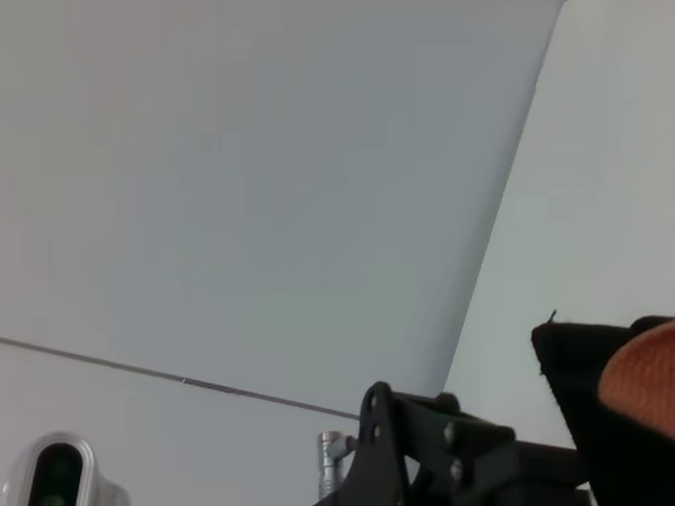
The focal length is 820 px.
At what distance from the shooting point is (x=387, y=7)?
63.5cm

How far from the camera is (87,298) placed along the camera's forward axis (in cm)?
58.7

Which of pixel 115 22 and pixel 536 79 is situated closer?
pixel 115 22

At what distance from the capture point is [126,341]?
597 mm

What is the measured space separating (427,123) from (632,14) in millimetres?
171

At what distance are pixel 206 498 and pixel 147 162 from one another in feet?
0.822

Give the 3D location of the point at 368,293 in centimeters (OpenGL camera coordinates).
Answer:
(2.5, -3.3, -65.6)

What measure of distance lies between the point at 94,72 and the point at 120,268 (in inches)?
5.33

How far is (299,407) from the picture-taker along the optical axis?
2.109ft

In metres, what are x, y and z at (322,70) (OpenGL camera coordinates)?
(-0.011, 0.138, -0.625)

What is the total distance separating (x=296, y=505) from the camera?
648mm

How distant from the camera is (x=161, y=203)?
59.8 centimetres

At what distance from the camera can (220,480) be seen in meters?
0.626

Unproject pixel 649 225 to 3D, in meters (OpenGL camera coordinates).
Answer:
(0.186, 0.016, -0.485)

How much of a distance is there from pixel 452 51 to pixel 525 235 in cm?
16.0

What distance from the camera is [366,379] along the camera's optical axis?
662mm

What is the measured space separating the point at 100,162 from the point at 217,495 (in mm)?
258

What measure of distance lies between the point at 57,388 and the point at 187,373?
0.087 m

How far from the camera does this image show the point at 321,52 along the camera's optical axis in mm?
623

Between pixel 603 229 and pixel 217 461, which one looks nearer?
pixel 603 229
